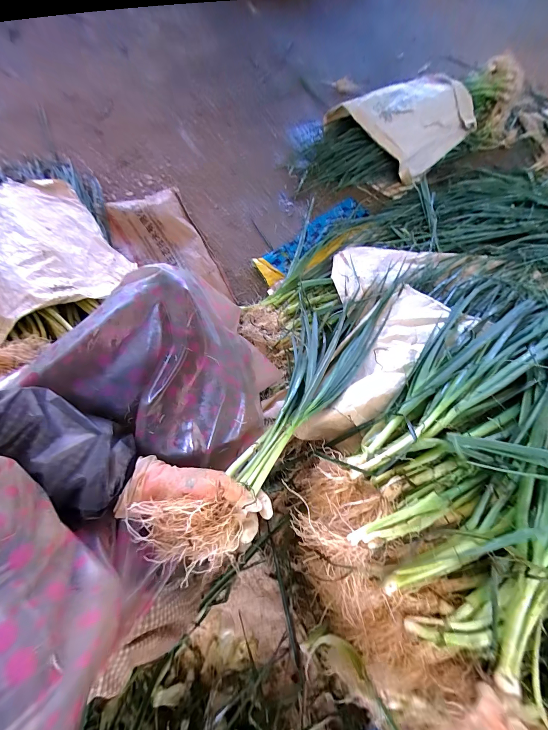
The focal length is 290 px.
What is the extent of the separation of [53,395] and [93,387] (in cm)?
4.8

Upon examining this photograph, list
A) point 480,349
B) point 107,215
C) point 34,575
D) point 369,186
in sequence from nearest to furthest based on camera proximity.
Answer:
point 34,575 < point 480,349 < point 107,215 < point 369,186

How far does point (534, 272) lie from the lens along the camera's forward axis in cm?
81.4

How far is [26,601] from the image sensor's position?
18.6 cm

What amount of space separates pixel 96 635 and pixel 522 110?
223.3 cm

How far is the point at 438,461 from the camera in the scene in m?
0.45

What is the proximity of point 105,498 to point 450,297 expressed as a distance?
2.856 ft

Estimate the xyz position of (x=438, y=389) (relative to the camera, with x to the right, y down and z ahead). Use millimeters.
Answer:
(288, 44, 516)

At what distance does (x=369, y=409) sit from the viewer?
1.762 feet

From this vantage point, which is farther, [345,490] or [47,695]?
[345,490]

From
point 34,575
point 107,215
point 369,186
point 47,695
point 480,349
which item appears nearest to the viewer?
point 47,695

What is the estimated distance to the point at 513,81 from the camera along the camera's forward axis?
1184 mm

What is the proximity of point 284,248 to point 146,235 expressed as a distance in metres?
0.42

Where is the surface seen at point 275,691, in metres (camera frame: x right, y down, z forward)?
(0.004, 0.607, 0.549)

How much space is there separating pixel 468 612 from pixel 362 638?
140 millimetres

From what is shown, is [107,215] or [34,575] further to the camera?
[107,215]

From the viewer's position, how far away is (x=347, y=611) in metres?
0.40

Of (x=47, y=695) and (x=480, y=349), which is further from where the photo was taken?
(x=480, y=349)

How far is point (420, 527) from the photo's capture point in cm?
39.8

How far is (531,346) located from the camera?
1.810ft

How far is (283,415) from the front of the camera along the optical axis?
1.566 ft

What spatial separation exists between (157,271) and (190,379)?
151mm

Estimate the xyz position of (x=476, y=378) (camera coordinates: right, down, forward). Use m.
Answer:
(0.351, 0.024, 0.510)
